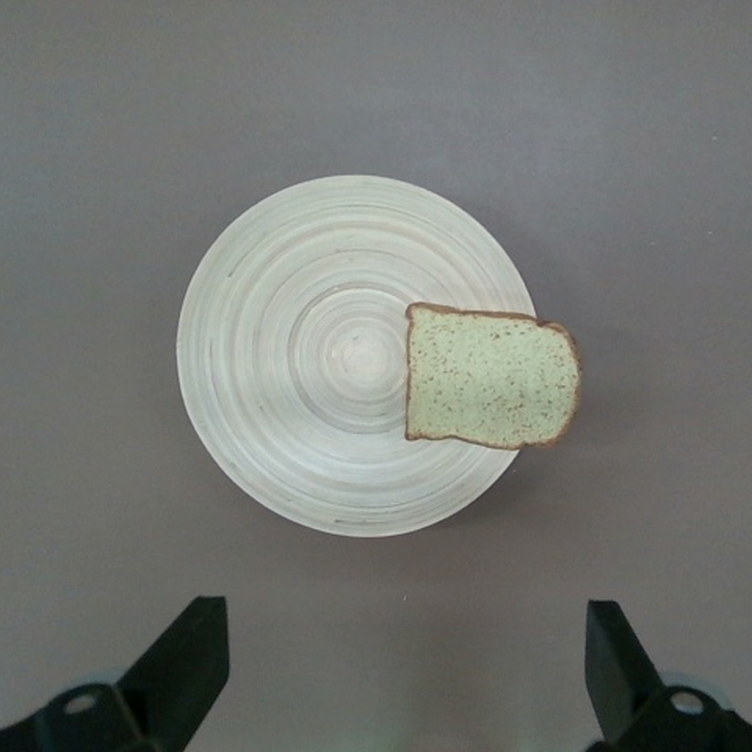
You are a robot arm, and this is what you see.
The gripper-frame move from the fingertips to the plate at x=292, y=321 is 12.3 cm to the left, 8.3 cm up and 35.9 cm forward.
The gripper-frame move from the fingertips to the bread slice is 4.6 cm to the right, 3.9 cm up and 32.4 cm forward.
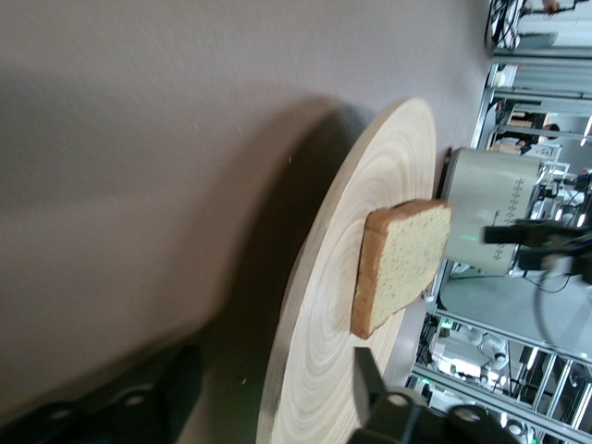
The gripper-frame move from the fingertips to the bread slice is 9.8 cm to the right, 4.2 cm up and 13.5 cm forward.
